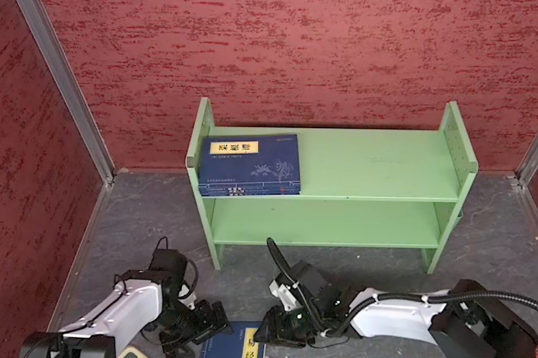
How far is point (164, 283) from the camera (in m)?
0.67
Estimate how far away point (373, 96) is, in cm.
106.8
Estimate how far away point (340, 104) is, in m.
1.09
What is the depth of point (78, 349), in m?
0.49
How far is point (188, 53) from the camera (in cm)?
98.4
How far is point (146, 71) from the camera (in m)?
1.03
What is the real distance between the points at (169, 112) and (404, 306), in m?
0.80
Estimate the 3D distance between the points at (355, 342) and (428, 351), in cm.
15.1
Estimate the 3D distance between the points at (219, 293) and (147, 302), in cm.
38.0
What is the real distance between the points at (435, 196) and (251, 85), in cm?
51.4
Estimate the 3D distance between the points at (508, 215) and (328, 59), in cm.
62.8
